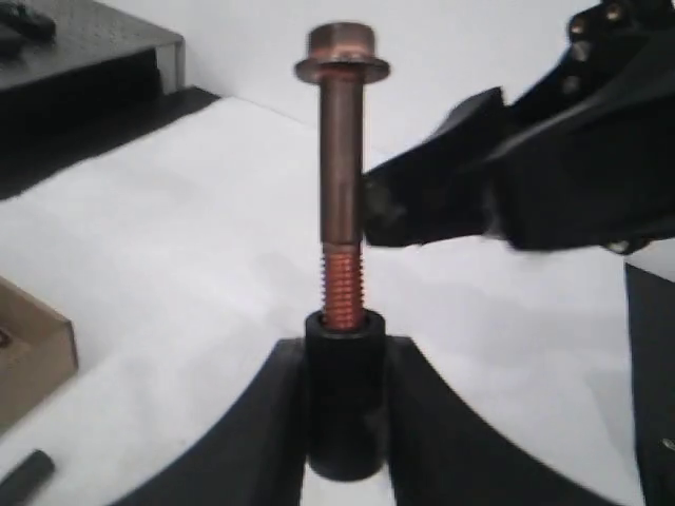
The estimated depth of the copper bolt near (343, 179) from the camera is 0.10m.
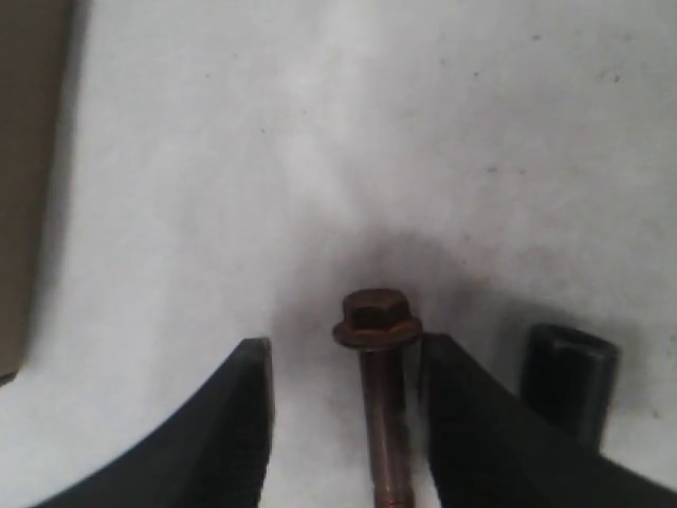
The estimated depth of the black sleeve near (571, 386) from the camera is 0.11m.
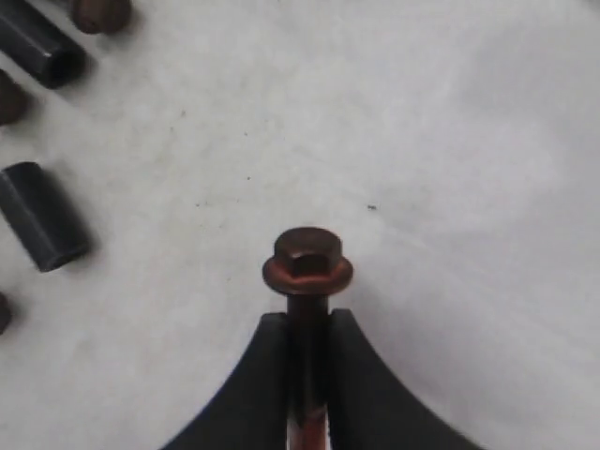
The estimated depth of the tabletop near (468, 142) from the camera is 0.15m.
